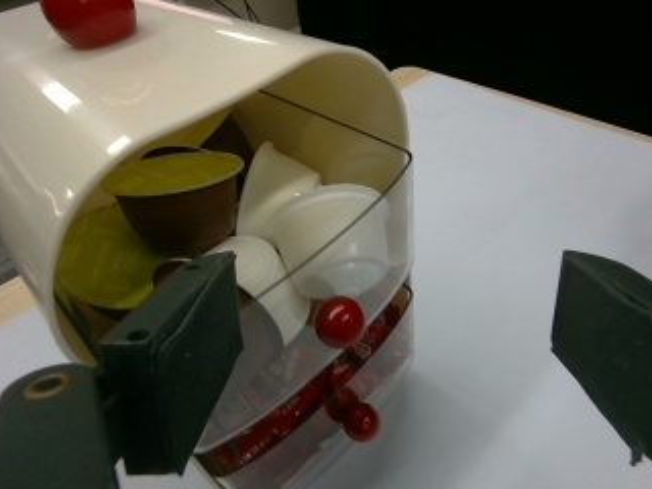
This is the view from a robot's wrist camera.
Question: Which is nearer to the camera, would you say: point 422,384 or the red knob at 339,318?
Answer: red knob at 339,318

